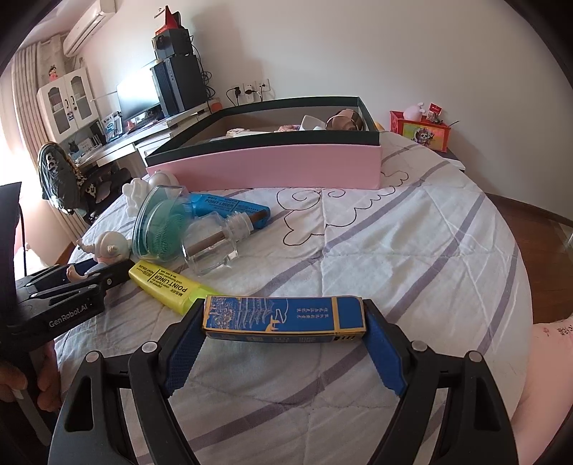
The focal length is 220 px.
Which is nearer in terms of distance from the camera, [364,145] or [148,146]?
[364,145]

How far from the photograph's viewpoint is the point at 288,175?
21.4 cm

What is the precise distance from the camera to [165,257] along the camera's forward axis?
160mm

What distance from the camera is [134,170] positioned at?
1878mm

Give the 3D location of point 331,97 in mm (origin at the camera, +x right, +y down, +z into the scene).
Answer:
(89, -266, 327)

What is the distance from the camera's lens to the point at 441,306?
0.10m

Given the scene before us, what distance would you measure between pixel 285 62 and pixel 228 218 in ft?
4.38

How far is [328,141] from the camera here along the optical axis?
0.588 feet

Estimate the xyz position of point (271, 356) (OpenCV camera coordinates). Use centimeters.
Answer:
(-0.6, 5.8, 10.6)

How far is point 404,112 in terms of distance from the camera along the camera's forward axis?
0.92m

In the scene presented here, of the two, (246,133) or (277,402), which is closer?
(277,402)

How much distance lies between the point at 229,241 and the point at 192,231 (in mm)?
31

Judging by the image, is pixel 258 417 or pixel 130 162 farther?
pixel 130 162

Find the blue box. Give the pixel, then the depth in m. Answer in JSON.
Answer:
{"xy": [283, 317], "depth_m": 0.098}

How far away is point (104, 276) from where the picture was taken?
0.13 metres

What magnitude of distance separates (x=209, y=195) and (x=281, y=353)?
6.52 inches

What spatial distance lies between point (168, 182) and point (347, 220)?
0.20m

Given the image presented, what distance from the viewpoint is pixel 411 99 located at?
0.93 meters
